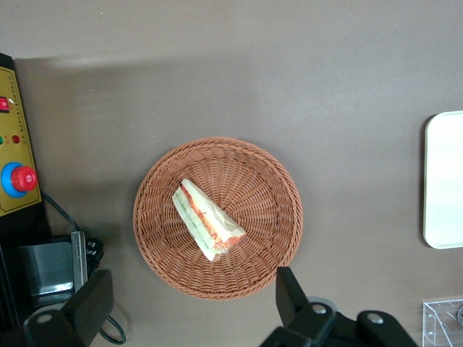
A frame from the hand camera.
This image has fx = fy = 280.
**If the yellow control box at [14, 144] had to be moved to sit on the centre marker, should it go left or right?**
right

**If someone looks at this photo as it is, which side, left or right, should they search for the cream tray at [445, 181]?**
right

